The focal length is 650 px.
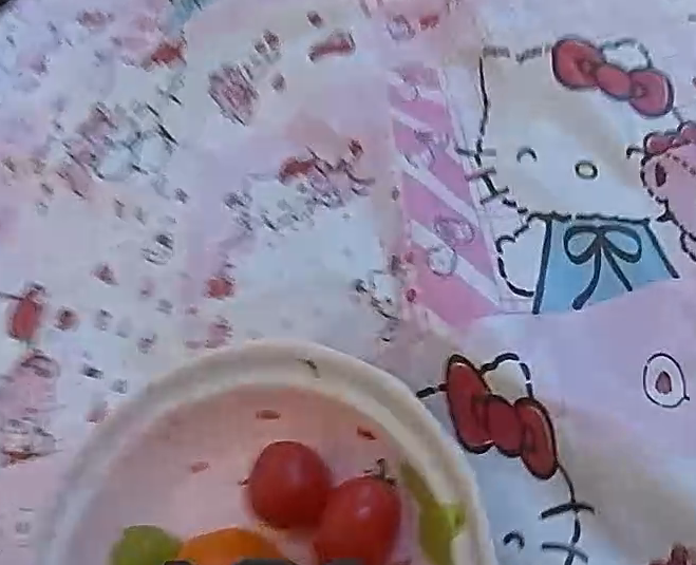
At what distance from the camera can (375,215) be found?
27.0 cm

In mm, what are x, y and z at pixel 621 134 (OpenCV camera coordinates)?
(106, -61, 233)

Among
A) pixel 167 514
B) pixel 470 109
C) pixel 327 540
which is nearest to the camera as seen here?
pixel 327 540

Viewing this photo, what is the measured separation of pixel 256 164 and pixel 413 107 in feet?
0.286

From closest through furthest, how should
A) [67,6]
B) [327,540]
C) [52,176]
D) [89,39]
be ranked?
[327,540] < [52,176] < [89,39] < [67,6]

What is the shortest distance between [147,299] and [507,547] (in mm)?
204

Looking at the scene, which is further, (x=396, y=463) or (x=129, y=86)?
(x=129, y=86)

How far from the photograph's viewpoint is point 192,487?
25.3 cm

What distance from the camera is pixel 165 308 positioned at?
0.296 metres

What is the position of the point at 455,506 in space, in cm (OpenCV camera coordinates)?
(3.4, 6.7, 18.8)

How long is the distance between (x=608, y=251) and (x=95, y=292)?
24.8 cm

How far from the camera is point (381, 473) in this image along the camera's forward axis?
0.706 feet

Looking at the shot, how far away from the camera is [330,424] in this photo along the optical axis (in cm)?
23.3

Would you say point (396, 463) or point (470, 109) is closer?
point (396, 463)

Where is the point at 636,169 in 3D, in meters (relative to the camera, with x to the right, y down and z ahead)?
(0.107, -0.045, 0.223)

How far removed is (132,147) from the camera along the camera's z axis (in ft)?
1.265

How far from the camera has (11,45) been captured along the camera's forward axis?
1.701 ft

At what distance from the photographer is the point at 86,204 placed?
0.373 meters

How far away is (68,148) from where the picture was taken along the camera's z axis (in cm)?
41.5

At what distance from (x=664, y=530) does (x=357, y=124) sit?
0.221 metres

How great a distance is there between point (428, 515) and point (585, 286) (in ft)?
0.305

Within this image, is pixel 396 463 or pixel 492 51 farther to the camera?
pixel 492 51

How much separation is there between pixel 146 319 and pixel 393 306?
0.126m
